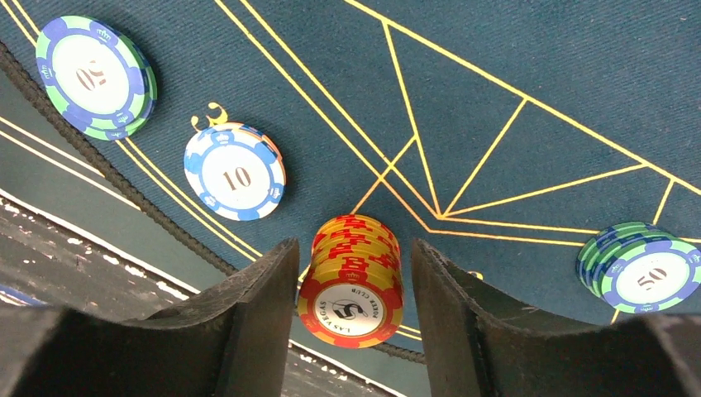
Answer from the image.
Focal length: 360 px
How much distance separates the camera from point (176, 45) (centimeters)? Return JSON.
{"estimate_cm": 14}
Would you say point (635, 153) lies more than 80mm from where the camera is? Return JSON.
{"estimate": true}
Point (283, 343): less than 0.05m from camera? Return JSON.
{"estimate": false}
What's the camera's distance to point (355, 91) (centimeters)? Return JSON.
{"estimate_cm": 14}
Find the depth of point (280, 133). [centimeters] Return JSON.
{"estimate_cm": 15}
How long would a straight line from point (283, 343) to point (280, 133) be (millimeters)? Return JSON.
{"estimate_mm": 82}
